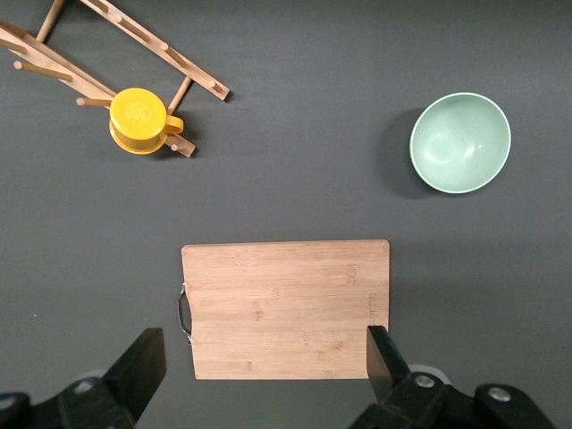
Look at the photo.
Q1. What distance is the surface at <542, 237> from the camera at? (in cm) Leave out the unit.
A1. 53.8

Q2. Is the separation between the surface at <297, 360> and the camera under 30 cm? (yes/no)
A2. no

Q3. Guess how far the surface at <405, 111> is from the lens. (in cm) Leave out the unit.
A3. 51.6

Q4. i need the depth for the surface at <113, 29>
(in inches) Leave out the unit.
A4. 20.2

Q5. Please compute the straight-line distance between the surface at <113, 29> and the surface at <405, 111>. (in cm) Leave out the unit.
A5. 45.2

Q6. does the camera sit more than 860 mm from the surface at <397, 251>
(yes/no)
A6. no

